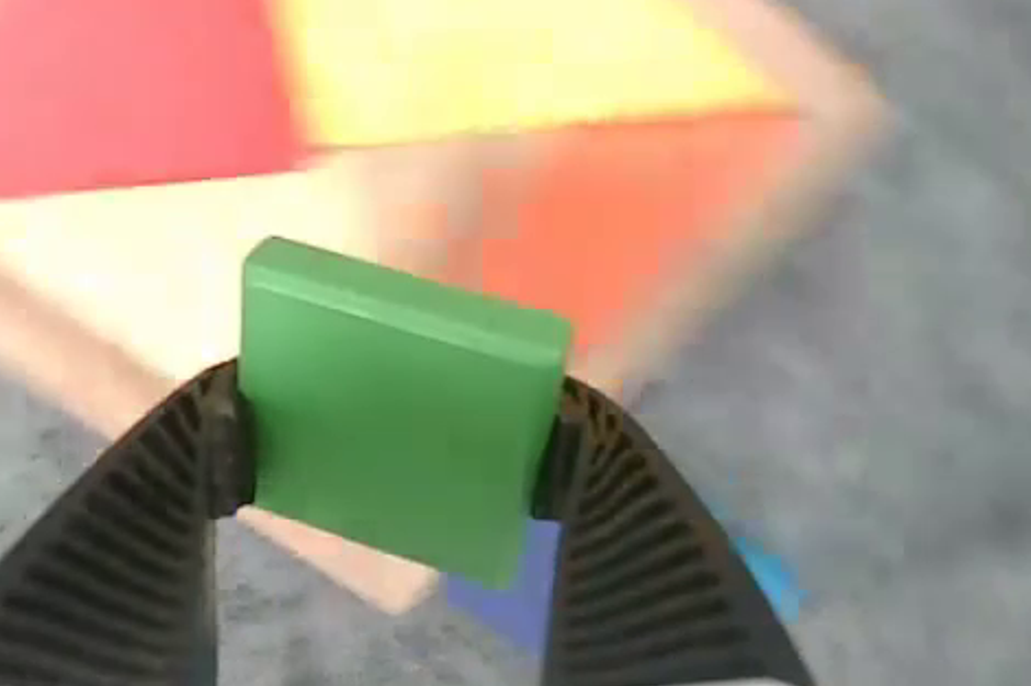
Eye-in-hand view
**Question:** To grasp the green square at column 400, row 391, what opening width is needed? I need it in mm.
**Answer:** 34

**Question:** Not the pixel distance, the real one: how far is the red triangle at column 619, row 211 from the green square at column 400, row 391? I need it in mm.
**Answer:** 63

**Question:** Tell me the distance from the viewpoint to the green square at column 400, row 391. I need it in mm.
**Answer:** 108

